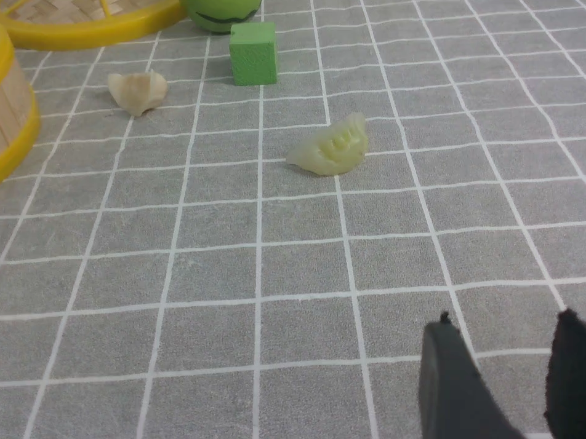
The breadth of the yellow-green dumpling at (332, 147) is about 3.1 centimeters.
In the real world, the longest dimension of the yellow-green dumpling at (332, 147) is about 4.9 centimeters.
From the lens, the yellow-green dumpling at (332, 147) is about 35.2 centimeters away.
